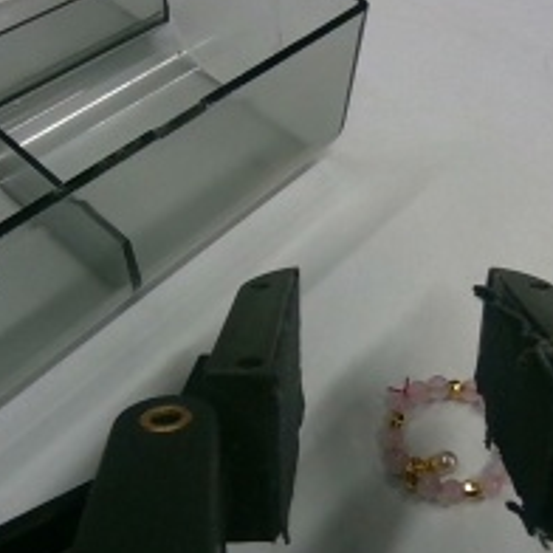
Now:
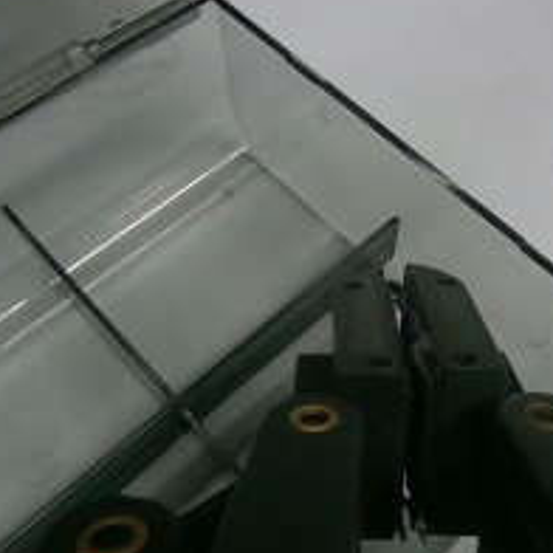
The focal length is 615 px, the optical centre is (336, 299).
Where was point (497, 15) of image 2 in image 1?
out of view
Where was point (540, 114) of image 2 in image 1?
out of view
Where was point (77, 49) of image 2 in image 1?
out of view
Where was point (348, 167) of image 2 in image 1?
out of view
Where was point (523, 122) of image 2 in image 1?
out of view
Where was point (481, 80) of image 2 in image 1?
out of view
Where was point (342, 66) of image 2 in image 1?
out of view
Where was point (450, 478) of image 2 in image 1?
on the gripper
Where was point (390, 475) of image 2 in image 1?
on the gripper
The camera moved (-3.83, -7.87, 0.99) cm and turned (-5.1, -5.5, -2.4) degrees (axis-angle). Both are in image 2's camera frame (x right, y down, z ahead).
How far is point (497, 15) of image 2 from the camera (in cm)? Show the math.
Match in image 1: out of view, so can't triangulate
Depth by eye ≈ 19.9 cm
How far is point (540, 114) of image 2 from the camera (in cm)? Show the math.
Match in image 1: out of view, so can't triangulate
Depth by eye ≈ 18.1 cm
